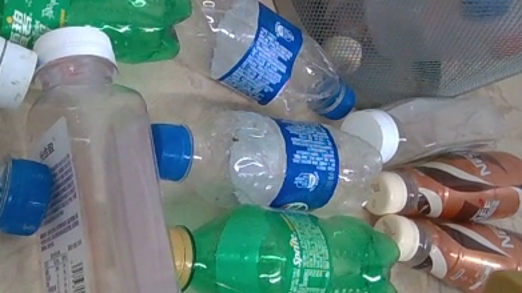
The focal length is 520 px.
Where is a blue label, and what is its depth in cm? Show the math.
Pixel: (259, 75)
Endpoints: (245, 95), (285, 20)
Span in pixels = sqrt((285 - 245)^2 + (95 - 20)^2) = 85 px
Real span: about 5.7 cm
Distance = focal length * real span / span in pixels = 520 * 5.7 / 85 = 34.9 cm
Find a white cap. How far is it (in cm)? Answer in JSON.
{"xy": [4, 79], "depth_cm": 22.6}
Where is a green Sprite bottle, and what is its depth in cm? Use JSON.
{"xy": [267, 265], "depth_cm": 25.4}
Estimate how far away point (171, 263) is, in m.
0.214
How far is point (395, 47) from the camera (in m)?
0.370
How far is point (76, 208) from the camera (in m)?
0.212
